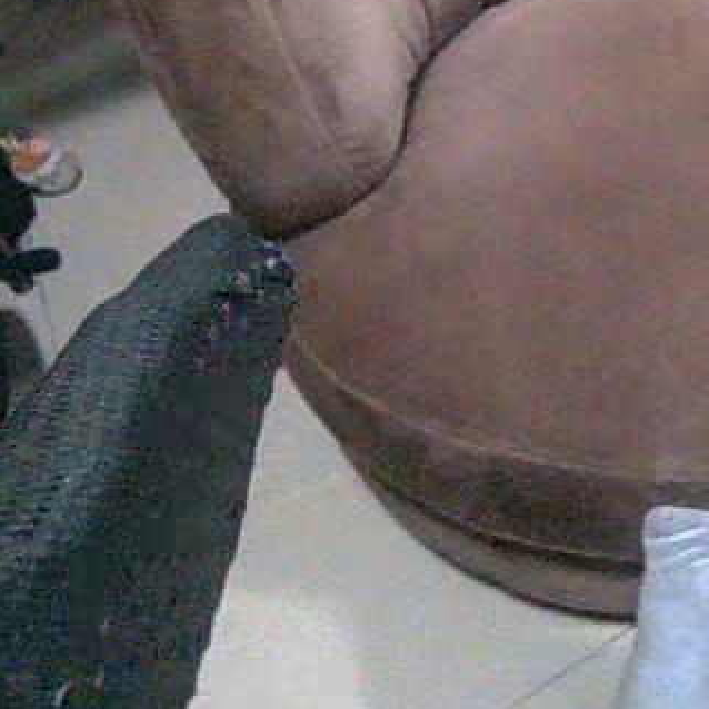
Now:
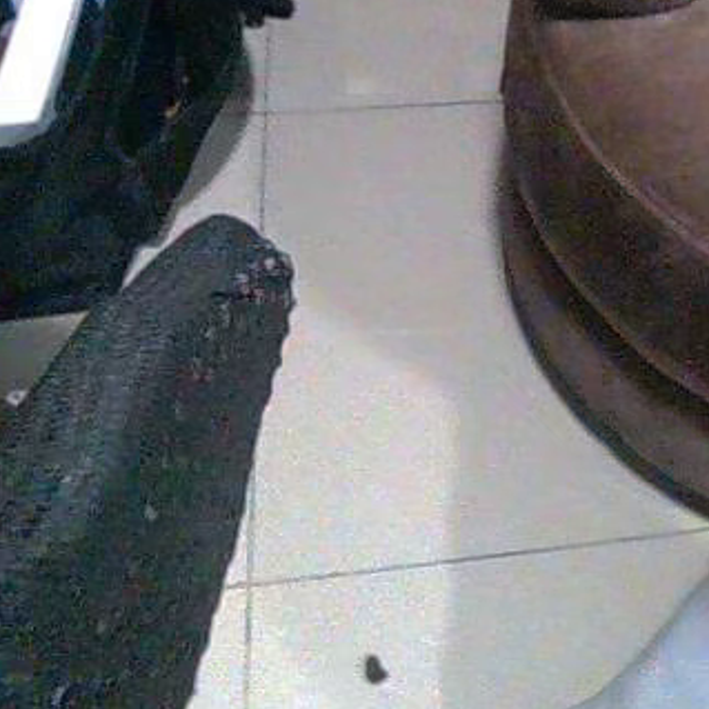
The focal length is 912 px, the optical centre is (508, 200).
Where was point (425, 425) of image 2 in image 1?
[320, 651]
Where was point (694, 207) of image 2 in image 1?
[441, 407]
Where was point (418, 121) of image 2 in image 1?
hidden
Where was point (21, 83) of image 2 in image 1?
out of view
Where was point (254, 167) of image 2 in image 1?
hidden
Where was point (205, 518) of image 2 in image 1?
on the gripper
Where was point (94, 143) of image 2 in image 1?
out of view
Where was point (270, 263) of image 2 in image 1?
on the gripper
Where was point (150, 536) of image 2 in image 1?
on the gripper
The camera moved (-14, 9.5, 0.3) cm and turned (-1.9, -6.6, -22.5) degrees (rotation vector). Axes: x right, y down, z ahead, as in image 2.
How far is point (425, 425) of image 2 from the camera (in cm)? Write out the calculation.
Match in image 1: (320, 651)
Lens distortion: small
Corrected for the turn = (320, 651) rotated by (1.9, 6.6, 22.5) degrees = (282, 522)
Disparity in x = 282 - 425 = -143 px
Pixels from centre = 282 - 508 = -226 px
Depth = (focal length · move right - pixels from centre · move ahead) / disparity = (912 · (-14) - (-226) · 0.3) / (-143) = (-12768 - (-67.8)) / (-143) = -12700.2 / (-143) = 88.8 cm
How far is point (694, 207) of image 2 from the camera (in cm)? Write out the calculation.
Match in image 1: (441, 407)
Lens distortion: small
Corrected for the turn = (441, 407) rotated by (1.9, 6.6, 22.5) degrees = (476, 354)
Disparity in x = 476 - 694 = -218 px
Pixels from centre = 476 - 508 = -32 px
Depth = (focal length · move right - pixels from centre · move ahead) / disparity = (912 · (-14) - (-32) · 0.3) / (-218) = (-12768 - (-9.6)) / (-218) = -12758.4 / (-218) = 58.5 cm
